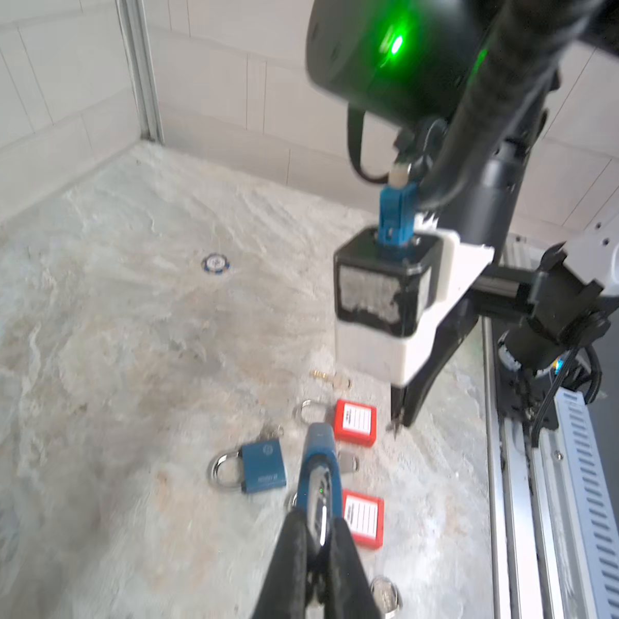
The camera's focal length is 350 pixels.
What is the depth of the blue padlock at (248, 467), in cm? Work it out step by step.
Actual size ≈ 7.2 cm
Edge pixels: (209, 476), (282, 461)
Size in pixels = √((282 − 209)² + (476 − 461)²) = 75 px
Depth = focal length × actual size / size in pixels = 350 × 7.2 / 75 = 33.6 cm
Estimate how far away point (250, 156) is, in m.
0.751
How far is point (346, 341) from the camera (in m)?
0.130
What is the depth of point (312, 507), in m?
0.090
